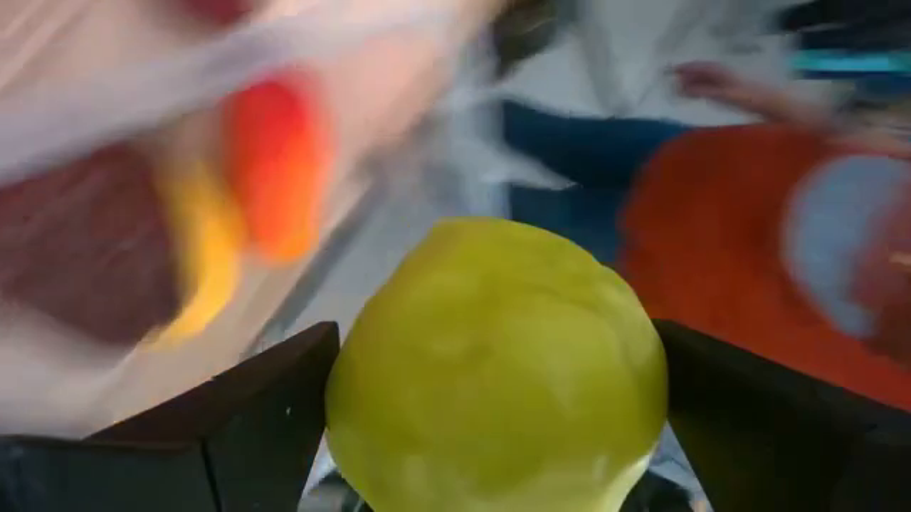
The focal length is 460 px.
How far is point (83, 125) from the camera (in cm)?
22.7
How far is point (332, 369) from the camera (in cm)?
9.6
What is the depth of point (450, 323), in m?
0.08
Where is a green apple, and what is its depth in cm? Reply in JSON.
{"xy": [496, 361], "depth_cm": 7.8}
